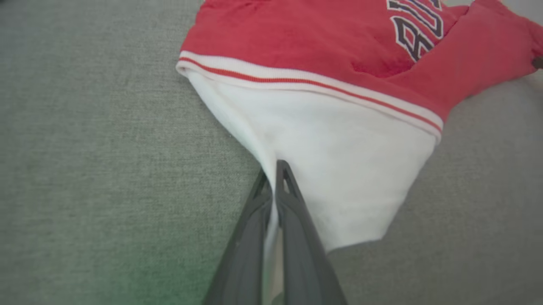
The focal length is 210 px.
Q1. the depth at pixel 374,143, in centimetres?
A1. Approximately 11.5 centimetres

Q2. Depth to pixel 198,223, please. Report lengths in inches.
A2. Approximately 3.5 inches

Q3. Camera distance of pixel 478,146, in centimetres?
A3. Approximately 14.4 centimetres

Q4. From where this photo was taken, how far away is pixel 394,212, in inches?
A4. Approximately 4.3 inches

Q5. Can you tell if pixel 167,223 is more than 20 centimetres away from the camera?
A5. No

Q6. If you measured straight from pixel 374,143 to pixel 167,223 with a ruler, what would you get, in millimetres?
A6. Approximately 112 millimetres

